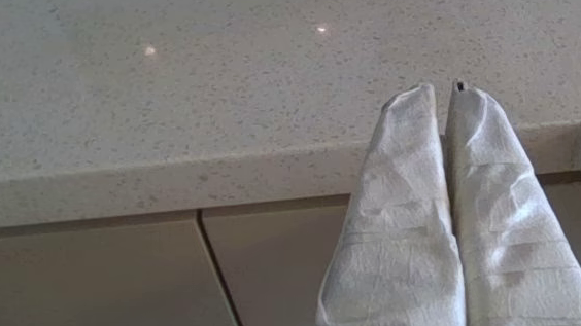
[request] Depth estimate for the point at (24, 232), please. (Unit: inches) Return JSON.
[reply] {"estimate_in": 16.1}
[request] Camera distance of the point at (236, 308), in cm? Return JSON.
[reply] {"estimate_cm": 48.0}
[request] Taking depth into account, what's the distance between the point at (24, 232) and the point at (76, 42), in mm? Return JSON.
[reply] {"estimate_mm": 125}
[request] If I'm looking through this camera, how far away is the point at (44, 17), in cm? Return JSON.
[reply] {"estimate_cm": 46.8}
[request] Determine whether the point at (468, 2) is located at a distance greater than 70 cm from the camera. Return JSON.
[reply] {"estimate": false}
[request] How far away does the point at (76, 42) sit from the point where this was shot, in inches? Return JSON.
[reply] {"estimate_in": 17.4}
